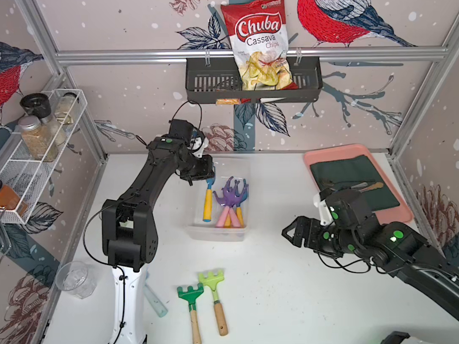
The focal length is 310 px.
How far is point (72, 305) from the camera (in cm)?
87.0
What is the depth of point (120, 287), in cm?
61.4
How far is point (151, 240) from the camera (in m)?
0.606
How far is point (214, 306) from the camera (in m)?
0.842
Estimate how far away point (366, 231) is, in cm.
55.7
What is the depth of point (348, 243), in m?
0.592
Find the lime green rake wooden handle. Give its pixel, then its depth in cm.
(213, 280), 90.3 cm
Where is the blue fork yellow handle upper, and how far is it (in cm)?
(240, 199), 104.9 cm
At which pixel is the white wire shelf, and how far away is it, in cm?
(42, 140), 73.5 cm
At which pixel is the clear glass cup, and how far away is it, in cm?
(76, 278), 89.5 cm
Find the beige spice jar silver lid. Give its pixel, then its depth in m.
(40, 137), 0.730 m
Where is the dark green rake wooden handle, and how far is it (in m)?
(191, 295), 0.869 m
